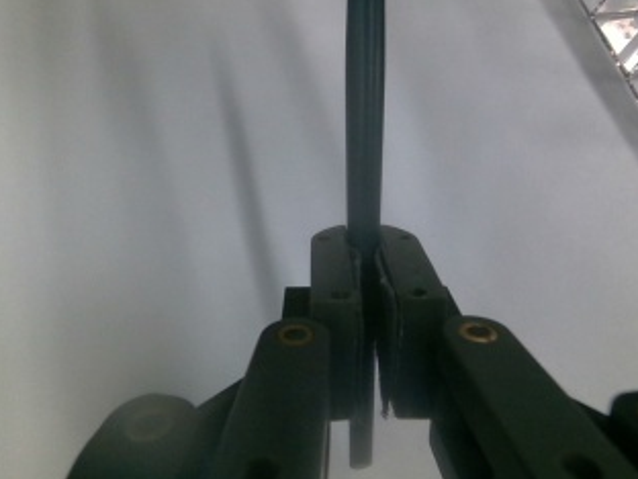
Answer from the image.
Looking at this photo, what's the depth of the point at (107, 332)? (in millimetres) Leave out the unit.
154
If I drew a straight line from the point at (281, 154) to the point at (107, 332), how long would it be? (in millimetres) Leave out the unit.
95
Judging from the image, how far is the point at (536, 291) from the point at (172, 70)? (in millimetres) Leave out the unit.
181
